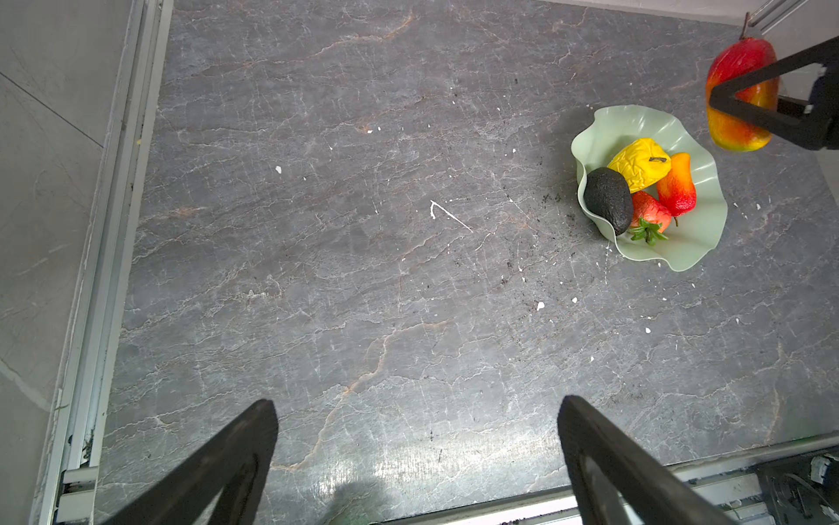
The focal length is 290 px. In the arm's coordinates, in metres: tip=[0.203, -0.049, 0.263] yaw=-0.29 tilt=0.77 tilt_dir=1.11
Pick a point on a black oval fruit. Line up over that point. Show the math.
Black oval fruit: pixel (608, 200)
Where the gripper would land: (382, 368)
Offset right in the image ≈ 0.292 m
Offset up in the image ≈ 0.197 m
Image right, in the arm's axes = (cos(yaw), sin(yaw)) = (cos(-0.29), sin(-0.29)) = (0.958, -0.286)
Image up, in the arm's axes = (-sin(yaw), cos(yaw)) = (0.286, 0.958)
Move = offset right * image right + offset up * image up = 0.292 * (0.958, -0.286) + 0.197 * (0.286, 0.958) = (0.336, 0.105) m
New position = tip + move = (0.203, -0.049) + (0.336, 0.105) = (0.539, 0.056) m
Distance to move = sqrt(0.336^2 + 0.105^2) = 0.352 m
Lined up already (within 0.02 m)? 0.352 >= 0.02, so no
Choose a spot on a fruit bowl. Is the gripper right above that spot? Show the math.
Fruit bowl: pixel (680, 257)
Where the gripper would land: (382, 368)
Offset right in the image ≈ 0.371 m
Offset up in the image ≈ 0.123 m
Image right, in the arm's axes = (cos(yaw), sin(yaw)) = (cos(-0.29), sin(-0.29)) = (0.958, -0.286)
Image up, in the arm's axes = (-sin(yaw), cos(yaw)) = (0.286, 0.958)
Move = offset right * image right + offset up * image up = 0.371 * (0.958, -0.286) + 0.123 * (0.286, 0.958) = (0.391, 0.012) m
New position = tip + move = (0.203, -0.049) + (0.391, 0.012) = (0.594, -0.037) m
Distance to move = sqrt(0.391^2 + 0.012^2) = 0.391 m
Lined up (within 0.02 m)? 0.391 >= 0.02, so no
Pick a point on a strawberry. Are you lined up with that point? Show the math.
Strawberry: pixel (650, 213)
Where the gripper would land: (382, 368)
Offset right in the image ≈ 0.353 m
Offset up in the image ≈ 0.184 m
Image right, in the arm's axes = (cos(yaw), sin(yaw)) = (cos(-0.29), sin(-0.29)) = (0.958, -0.286)
Image up, in the arm's axes = (-sin(yaw), cos(yaw)) = (0.286, 0.958)
Move = offset right * image right + offset up * image up = 0.353 * (0.958, -0.286) + 0.184 * (0.286, 0.958) = (0.391, 0.075) m
New position = tip + move = (0.203, -0.049) + (0.391, 0.075) = (0.594, 0.026) m
Distance to move = sqrt(0.391^2 + 0.075^2) = 0.398 m
Lined up (within 0.02 m)? 0.398 >= 0.02, so no
